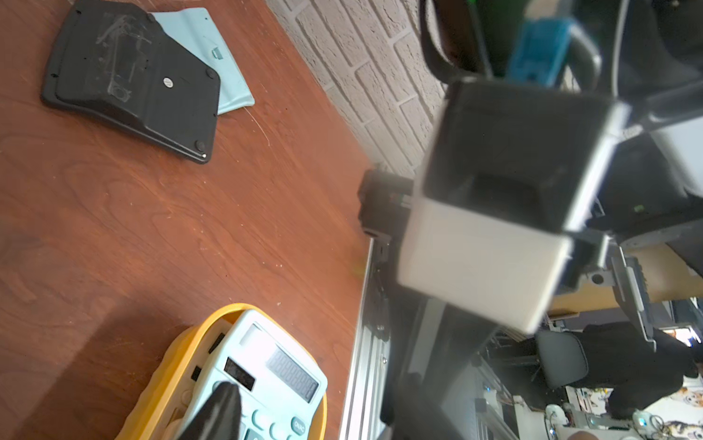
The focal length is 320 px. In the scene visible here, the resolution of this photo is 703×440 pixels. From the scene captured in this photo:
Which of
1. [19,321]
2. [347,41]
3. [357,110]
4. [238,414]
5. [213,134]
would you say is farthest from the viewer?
[357,110]

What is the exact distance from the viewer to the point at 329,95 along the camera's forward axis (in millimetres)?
700

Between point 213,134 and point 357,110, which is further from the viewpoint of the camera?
point 357,110

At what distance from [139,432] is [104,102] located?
0.235m

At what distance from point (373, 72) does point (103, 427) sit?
65.4 centimetres

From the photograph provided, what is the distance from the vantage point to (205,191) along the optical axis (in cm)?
33.9

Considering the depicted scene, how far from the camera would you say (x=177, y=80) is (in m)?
0.303

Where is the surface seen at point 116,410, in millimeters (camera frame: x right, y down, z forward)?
(-177, 133, 224)

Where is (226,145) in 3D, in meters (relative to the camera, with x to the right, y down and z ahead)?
(-0.159, -0.087, 0.381)

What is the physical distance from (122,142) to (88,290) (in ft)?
0.426

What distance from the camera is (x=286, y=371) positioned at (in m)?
0.279

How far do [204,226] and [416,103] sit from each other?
0.524m

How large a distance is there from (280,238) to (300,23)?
434mm

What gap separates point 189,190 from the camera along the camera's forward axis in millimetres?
322

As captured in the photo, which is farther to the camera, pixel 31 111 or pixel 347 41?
pixel 347 41

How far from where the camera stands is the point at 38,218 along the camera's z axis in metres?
0.212

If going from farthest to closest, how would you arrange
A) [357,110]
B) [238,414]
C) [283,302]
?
1. [357,110]
2. [283,302]
3. [238,414]

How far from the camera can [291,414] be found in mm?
273

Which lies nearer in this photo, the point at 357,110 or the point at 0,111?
the point at 0,111

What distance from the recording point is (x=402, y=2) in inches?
22.33

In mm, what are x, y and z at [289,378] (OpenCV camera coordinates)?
(-56, 131, 280)

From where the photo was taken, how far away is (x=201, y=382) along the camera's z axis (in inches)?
8.70

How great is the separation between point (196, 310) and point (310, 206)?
0.239m
